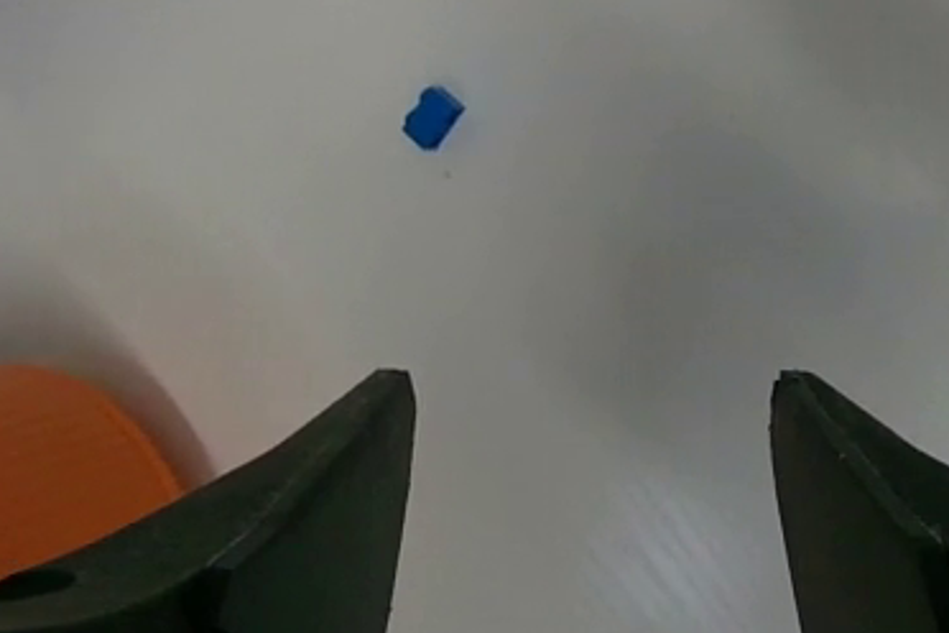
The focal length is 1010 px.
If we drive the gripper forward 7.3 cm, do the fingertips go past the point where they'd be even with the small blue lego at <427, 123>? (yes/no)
no
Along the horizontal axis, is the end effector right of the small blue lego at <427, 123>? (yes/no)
yes
